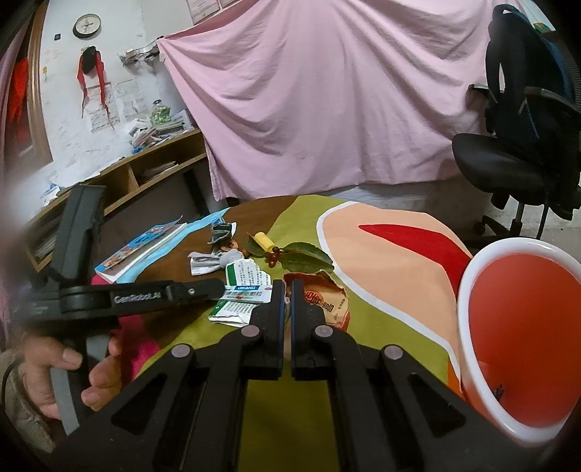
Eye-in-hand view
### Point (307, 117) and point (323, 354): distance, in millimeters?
about 990 millimeters

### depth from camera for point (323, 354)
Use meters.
about 0.070 meters

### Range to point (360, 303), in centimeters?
about 16.1 centimeters

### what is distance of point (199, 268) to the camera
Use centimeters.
about 24.4 centimeters

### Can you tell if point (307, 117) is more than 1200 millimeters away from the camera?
no

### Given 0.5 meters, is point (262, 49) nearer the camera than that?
no

